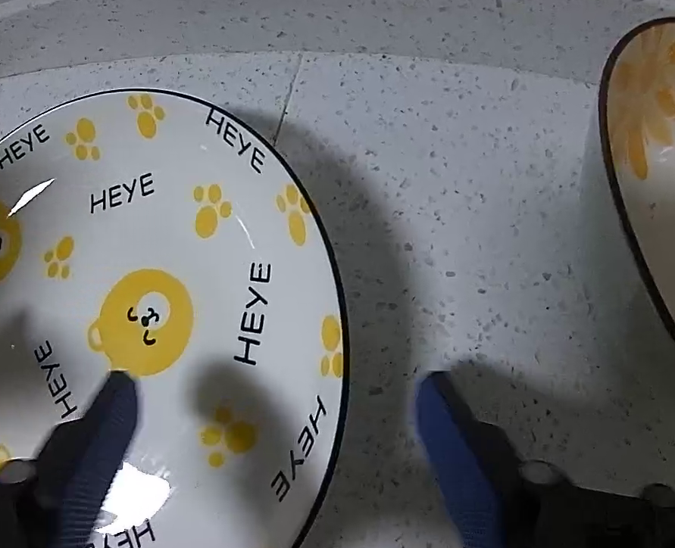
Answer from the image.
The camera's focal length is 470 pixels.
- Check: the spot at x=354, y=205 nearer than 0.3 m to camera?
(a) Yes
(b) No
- a
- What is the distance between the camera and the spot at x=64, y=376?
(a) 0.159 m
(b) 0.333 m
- a
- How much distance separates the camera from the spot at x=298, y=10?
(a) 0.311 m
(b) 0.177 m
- b
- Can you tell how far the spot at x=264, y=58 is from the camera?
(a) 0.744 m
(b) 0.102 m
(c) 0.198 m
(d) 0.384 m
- c
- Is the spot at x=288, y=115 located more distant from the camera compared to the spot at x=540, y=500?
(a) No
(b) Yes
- b
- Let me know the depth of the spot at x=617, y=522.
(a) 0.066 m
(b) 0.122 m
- a
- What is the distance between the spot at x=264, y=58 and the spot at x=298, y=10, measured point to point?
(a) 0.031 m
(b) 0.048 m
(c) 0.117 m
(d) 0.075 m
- a
